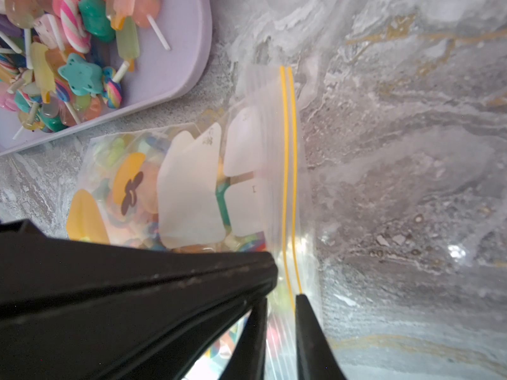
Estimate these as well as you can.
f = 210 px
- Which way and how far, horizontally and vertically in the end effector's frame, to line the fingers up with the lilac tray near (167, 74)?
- Left by 2.9 inches and up by 3.4 inches
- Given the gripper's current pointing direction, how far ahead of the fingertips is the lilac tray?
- 3.5 inches
